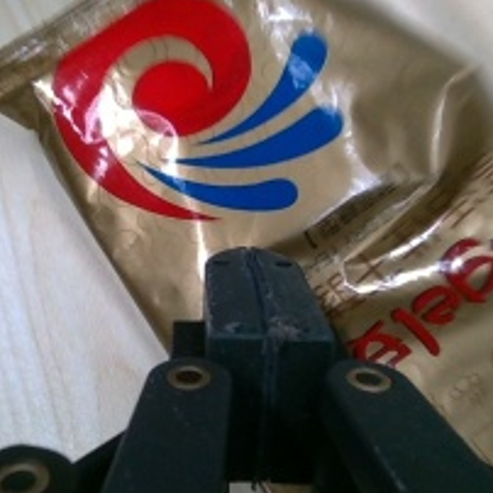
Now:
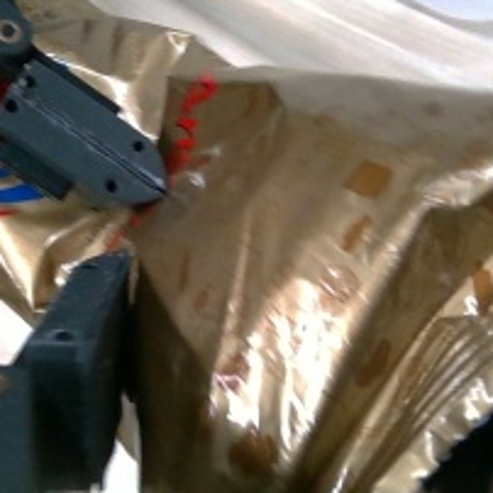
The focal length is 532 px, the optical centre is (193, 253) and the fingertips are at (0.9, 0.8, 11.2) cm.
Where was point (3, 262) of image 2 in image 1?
[188, 278]
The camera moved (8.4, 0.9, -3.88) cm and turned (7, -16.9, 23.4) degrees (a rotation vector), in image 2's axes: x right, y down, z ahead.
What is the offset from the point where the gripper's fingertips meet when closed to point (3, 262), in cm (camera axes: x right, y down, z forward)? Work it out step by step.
Match in image 1: (188, 278)
Lens distortion: small
With the camera's turn undone = (188, 278) rotated by (-7, 16.9, -23.4) degrees = (371, 312)
Disparity in x = 371 - 3 = 368 px
Pixels from centre = 371 - 193 = 178 px
Depth = (focal length * move right - pixels from centre * move ahead) / disparity = (532 * 8.4 - 178 * (-3.88)) / 368 = (4468.8 - (-690.64)) / 368 = 5159.44 / 368 = 14.0 cm
Right of the camera = (x - centre x) * depth / focal length = (3 - 193) * 14.0 / 532 = -5.0 cm
Down from the camera = (y - centre y) * depth / focal length = (262 - 253) * 14.0 / 532 = 0.2 cm
From the fingertips = (right, down, depth) - fingertips = (-5.0, 0.2, 14.0) - (0.9, 0.8, 11.2) = (-5.9, -0.6, 2.8) cm
Would closing now pinch that exact spot? no
